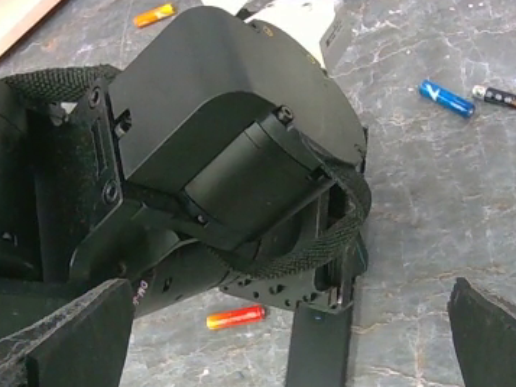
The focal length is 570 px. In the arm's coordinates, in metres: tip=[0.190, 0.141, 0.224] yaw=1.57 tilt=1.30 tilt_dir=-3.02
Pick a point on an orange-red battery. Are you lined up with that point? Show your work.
Orange-red battery: pixel (220, 318)
Going straight down, the gripper lands at: (443, 382)
Error right in the image ≈ -0.148 m
Error up in the image ≈ 0.052 m
Image right, in the arm's axes = (cos(yaw), sin(yaw)) = (cos(1.57), sin(1.57)) = (0.001, 1.000)
Image up, in the arm's axes = (-sin(yaw), cos(yaw)) = (-1.000, 0.001)
Move = error right × image right + error up × image up = -0.148 × (0.001, 1.000) + 0.052 × (-1.000, 0.001) = (-0.052, -0.148) m
Target = tip + move = (0.190, 0.141) + (-0.052, -0.148) = (0.138, -0.007) m
Distance to move = √((-0.052)² + (-0.148)²) = 0.157 m
Lined up (within 0.02 m)? 0.157 ≥ 0.02, so no
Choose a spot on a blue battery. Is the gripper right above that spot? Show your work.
Blue battery: pixel (430, 90)
Going straight down, the gripper lands at: (443, 382)
Error right in the image ≈ 0.015 m (measured parallel to the ground, though from here the point appears left of the landing spot)
Error up in the image ≈ 0.195 m
Image right, in the arm's axes = (cos(yaw), sin(yaw)) = (cos(1.57), sin(1.57)) = (0.001, 1.000)
Image up, in the arm's axes = (-sin(yaw), cos(yaw)) = (-1.000, 0.001)
Move = error right × image right + error up × image up = 0.015 × (0.001, 1.000) + 0.195 × (-1.000, 0.001) = (-0.195, 0.015) m
Target = tip + move = (0.190, 0.141) + (-0.195, 0.015) = (-0.005, 0.156) m
Distance to move = √((-0.195)² + 0.015²) = 0.196 m
Lined up (within 0.02 m)? 0.196 ≥ 0.02, so no
